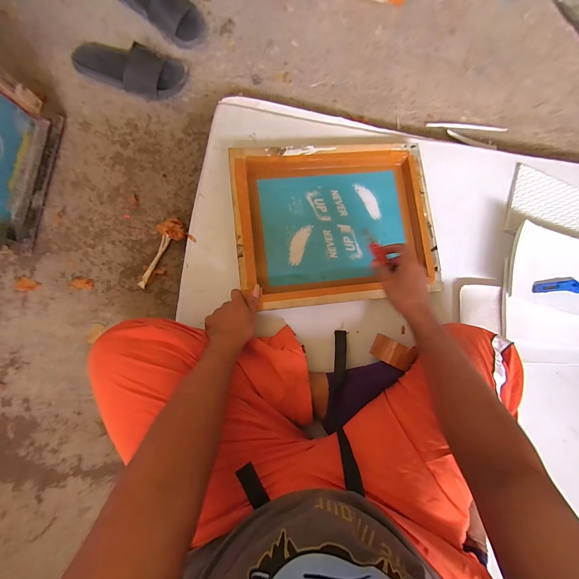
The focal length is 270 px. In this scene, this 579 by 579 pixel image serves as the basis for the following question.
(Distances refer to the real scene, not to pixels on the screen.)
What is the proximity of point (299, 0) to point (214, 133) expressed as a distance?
0.518 meters

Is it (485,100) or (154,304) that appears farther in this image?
(485,100)

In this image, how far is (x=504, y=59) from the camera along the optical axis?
0.833 m

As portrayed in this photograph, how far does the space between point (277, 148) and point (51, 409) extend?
2.512 feet

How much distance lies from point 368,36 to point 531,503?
1.090 meters

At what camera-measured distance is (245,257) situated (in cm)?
58.3

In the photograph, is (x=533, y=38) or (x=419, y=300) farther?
(x=533, y=38)

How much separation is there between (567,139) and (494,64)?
1.086 feet

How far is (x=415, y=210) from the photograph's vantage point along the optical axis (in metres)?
0.655

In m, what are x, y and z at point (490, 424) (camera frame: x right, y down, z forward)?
(0.261, 0.175, 0.348)

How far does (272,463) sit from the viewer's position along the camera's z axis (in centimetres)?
44.1

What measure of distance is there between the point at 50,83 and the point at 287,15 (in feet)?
2.140

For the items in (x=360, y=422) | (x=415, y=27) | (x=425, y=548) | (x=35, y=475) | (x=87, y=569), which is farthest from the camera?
(x=415, y=27)

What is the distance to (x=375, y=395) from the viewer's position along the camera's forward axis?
529 millimetres

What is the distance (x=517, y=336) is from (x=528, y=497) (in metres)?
0.459

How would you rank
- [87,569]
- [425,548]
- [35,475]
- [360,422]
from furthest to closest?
[35,475] > [360,422] > [425,548] > [87,569]

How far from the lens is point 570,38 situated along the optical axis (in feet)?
2.831

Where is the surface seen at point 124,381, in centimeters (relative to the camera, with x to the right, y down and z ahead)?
(-25.2, 14.0, 40.9)

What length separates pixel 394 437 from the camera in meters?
0.449

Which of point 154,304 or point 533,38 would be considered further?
point 533,38

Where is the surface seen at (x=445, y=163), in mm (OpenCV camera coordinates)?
(424, -341, 729)

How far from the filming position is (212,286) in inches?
23.82

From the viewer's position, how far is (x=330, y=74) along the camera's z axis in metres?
0.767
